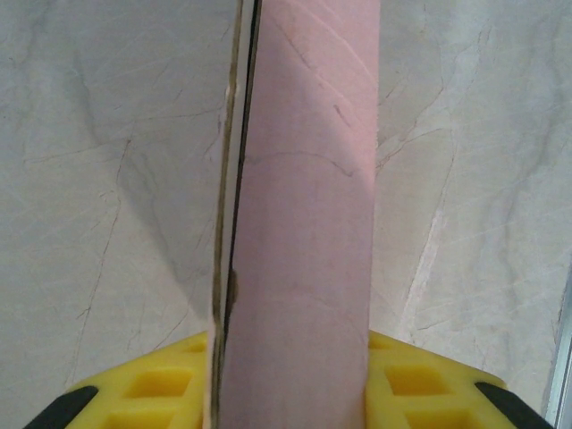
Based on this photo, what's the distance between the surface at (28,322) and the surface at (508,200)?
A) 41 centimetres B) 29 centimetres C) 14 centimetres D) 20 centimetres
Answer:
B) 29 centimetres
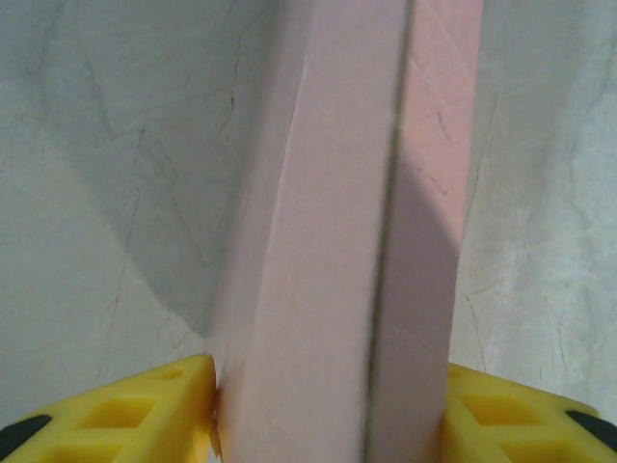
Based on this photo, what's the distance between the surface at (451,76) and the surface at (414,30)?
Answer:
1 centimetre
